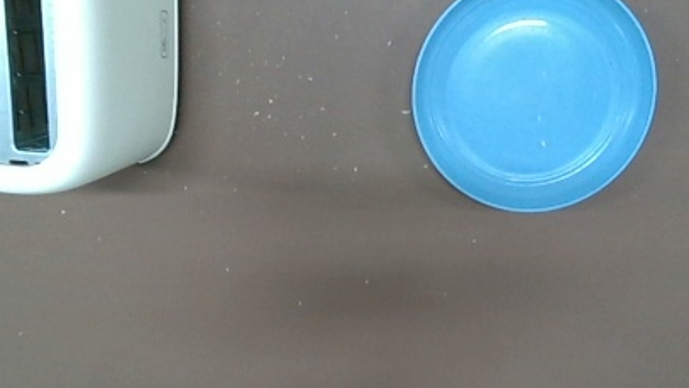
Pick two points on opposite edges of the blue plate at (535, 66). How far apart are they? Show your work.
Actual size ≈ 19.8 cm
Opposite edges: (413, 90), (655, 90)
Size in pixels = 655 - 413 = 242 px
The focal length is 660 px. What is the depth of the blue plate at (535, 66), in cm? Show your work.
Depth = focal length * actual size / size in pixels = 660 * 19.8 / 242 = 54.0 cm
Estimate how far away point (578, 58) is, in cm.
54.5
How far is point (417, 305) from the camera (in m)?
0.617
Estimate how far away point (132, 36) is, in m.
0.476
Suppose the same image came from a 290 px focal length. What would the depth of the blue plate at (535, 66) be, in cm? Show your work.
Depth = focal length * actual size / size in pixels = 290 * 19.8 / 242 = 23.7 cm
